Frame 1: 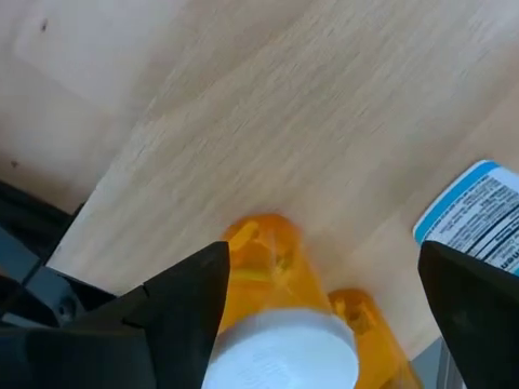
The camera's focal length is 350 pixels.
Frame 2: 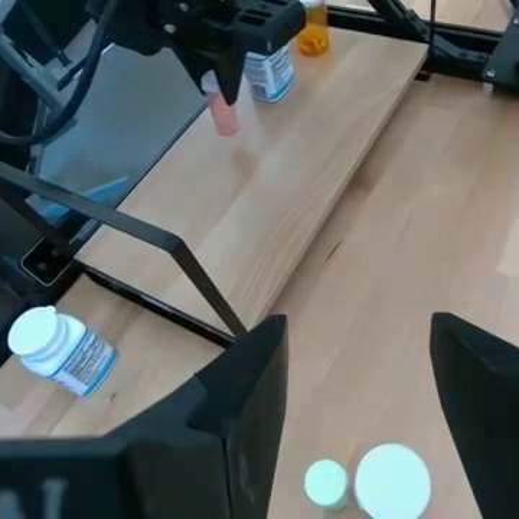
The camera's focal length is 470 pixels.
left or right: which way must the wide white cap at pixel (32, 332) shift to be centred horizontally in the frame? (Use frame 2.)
Right.
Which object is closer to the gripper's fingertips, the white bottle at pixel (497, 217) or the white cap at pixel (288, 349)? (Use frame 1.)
The white cap.
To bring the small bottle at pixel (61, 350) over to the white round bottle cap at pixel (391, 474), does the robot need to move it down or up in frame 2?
Down.
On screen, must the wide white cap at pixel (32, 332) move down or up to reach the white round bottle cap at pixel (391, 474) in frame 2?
Down.
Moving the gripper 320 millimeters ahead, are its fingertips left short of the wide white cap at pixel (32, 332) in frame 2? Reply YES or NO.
NO.
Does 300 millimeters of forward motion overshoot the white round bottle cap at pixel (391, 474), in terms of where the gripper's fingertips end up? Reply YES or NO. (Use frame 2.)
YES.
